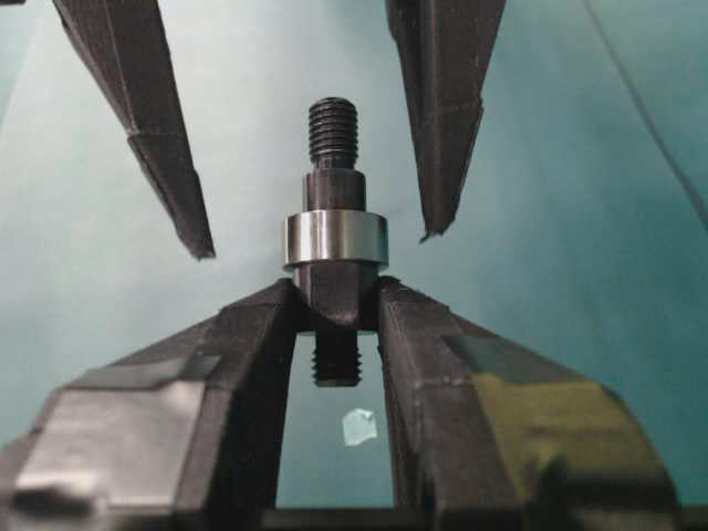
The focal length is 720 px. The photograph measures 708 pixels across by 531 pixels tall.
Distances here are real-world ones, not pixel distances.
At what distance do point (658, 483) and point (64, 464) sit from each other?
0.177 feet

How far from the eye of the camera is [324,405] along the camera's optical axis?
26.4 cm

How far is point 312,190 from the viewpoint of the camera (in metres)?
0.159

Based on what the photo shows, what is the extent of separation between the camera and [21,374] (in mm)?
288

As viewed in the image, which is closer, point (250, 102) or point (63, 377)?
point (63, 377)

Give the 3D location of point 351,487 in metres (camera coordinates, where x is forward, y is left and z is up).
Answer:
(0.244, -0.001, -0.072)

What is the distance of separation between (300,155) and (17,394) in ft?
0.538

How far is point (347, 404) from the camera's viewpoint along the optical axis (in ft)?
0.864

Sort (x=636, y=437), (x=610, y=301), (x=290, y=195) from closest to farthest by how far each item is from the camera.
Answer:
(x=636, y=437)
(x=610, y=301)
(x=290, y=195)

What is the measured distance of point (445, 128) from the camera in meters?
0.129

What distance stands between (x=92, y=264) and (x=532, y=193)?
198mm

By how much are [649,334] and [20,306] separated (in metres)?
0.257

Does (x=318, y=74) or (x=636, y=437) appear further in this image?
(x=318, y=74)

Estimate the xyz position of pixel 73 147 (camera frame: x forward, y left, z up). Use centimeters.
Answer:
(37.3, 14.3, 6.7)

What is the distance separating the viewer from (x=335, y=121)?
15.9cm

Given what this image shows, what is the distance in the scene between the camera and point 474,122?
0.129 meters

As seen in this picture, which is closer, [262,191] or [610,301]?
[610,301]

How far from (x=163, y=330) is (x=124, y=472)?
236 millimetres

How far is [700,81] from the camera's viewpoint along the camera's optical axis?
34.6 centimetres

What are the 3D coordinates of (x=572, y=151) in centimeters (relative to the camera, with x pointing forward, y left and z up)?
(32.8, -10.2, 5.7)

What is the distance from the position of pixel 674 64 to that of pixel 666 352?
0.169 m

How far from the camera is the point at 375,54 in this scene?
1.288ft

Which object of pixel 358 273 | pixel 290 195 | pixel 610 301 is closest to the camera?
pixel 358 273
